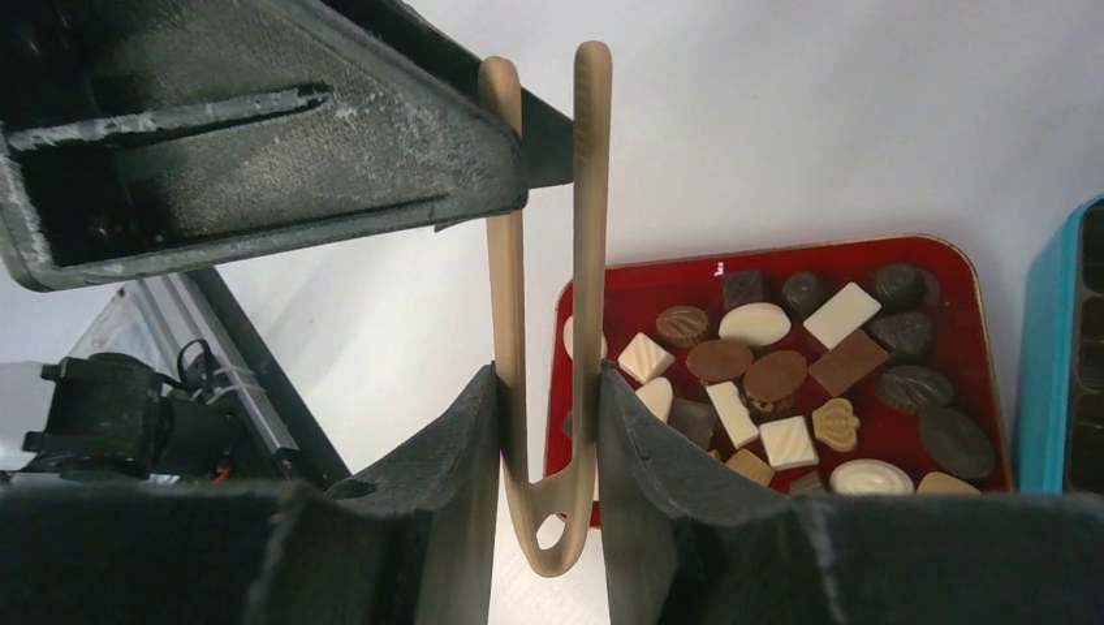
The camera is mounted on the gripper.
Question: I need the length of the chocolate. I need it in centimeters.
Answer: 3.6cm

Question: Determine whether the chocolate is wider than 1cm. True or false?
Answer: True

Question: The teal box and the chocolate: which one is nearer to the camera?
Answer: The teal box

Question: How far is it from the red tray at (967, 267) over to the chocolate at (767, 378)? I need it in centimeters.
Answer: 11.7cm

